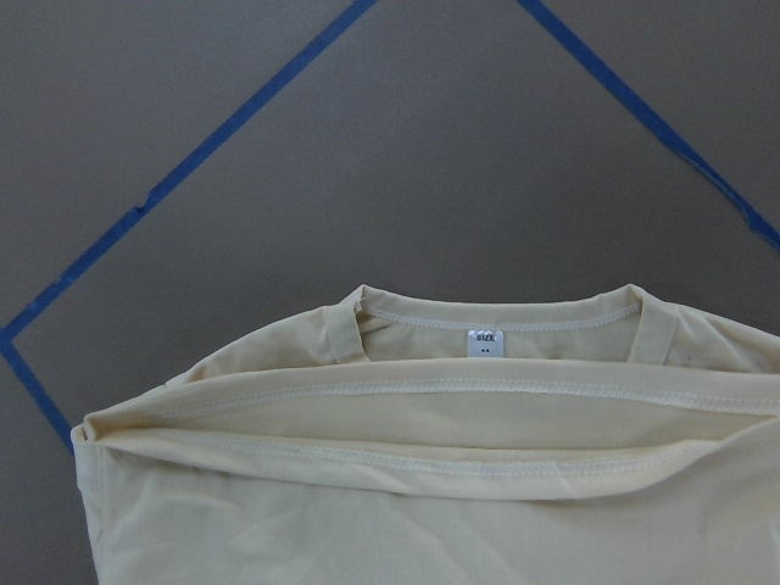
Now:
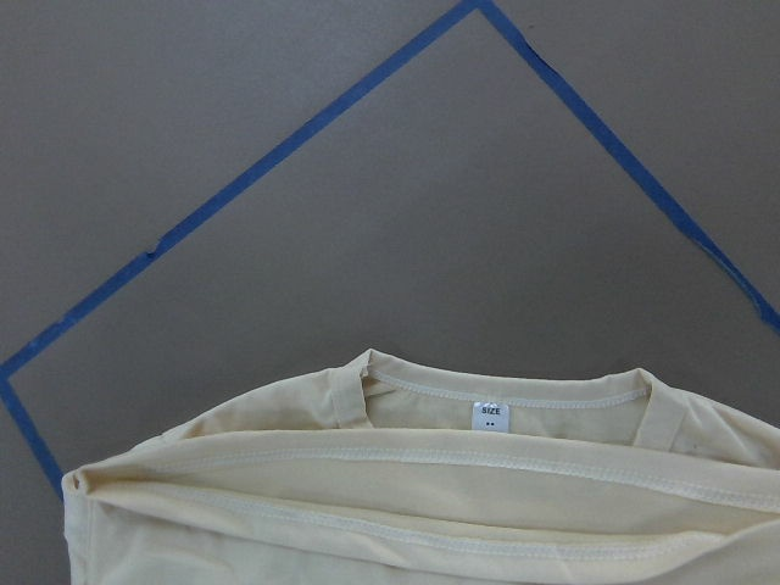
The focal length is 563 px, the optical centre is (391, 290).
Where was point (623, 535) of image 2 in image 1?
[621, 448]
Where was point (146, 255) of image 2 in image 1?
[136, 210]
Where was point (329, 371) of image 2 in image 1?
[323, 309]
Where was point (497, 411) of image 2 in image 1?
[492, 337]
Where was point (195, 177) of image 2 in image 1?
[178, 129]
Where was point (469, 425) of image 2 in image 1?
[465, 353]
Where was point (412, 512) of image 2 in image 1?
[414, 441]
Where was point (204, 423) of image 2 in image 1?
[204, 368]
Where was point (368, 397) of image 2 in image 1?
[364, 333]
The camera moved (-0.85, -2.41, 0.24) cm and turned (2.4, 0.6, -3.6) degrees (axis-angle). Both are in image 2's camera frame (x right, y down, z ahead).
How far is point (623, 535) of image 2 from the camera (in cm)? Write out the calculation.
Same point in image 1: (621, 448)
Lens distortion: small
With the camera's turn undone = (621, 448) rotated by (-2.4, -0.6, 3.6) degrees = (606, 487)
Disparity in y = 487 - 535 = -48 px
Pixels from centre = 487 - 290 = 197 px
Depth = (focal length * move down - pixels from centre * move ahead) / disparity = (563 * (-2.41) - 197 * 0.24) / (-48) = (-1356.83 - 47.28) / (-48) = -1404.11 / (-48) = 29.3 cm
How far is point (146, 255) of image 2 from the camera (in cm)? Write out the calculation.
Same point in image 1: (136, 210)
Lens distortion: small
With the camera's turn undone = (136, 210) rotated by (-2.4, -0.6, 3.6) degrees = (135, 218)
Disparity in y = 218 - 255 = -37 px
Pixels from centre = 218 - 290 = -72 px
Depth = (focal length * move down - pixels from centre * move ahead) / disparity = (563 * (-2.41) - (-72) * 0.24) / (-37) = (-1356.83 - (-17.28)) / (-37) = -1339.55 / (-37) = 36.2 cm
